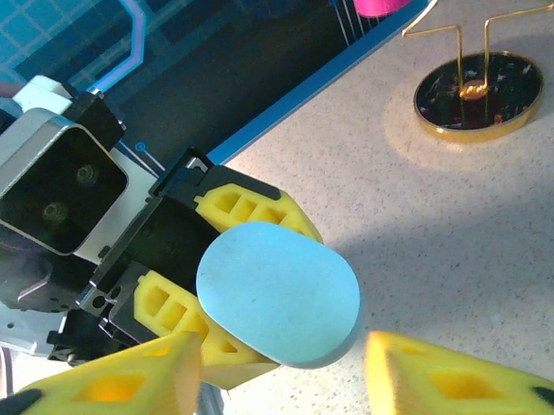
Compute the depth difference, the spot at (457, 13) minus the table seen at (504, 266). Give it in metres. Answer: 0.251 meters
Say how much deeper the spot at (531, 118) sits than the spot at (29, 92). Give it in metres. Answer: 0.303 meters
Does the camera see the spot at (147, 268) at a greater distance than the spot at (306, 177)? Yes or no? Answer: no
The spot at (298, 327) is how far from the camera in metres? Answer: 0.114 meters
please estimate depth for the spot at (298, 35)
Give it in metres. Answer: 0.668 meters
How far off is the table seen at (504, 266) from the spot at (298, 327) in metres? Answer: 0.349 meters
